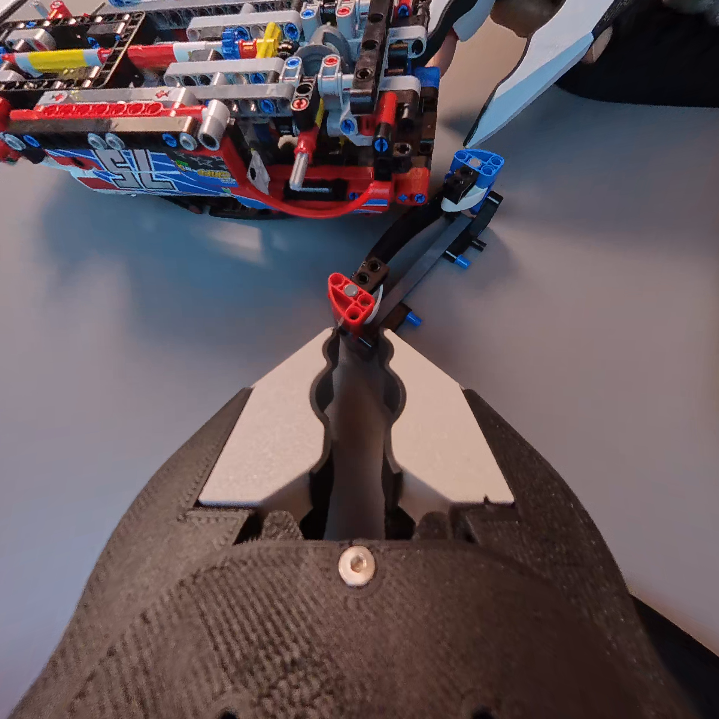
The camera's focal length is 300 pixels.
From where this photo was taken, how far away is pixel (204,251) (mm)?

Relative to the camera, pixel (204,251) sits at a depth of 182mm.

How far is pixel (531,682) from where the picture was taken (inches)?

From the viewpoint of this photo, pixel (531,682) is 1.5in away.

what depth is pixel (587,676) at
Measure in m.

The distance from the camera to pixel (587,676) is 0.040m.

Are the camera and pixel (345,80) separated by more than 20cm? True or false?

False

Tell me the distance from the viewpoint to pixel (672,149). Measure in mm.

In this image, the depth of pixel (672,149) is roughly 211mm.

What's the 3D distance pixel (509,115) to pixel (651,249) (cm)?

Pixel (651,249) lies at a distance from pixel (509,115) of about 12.0cm.

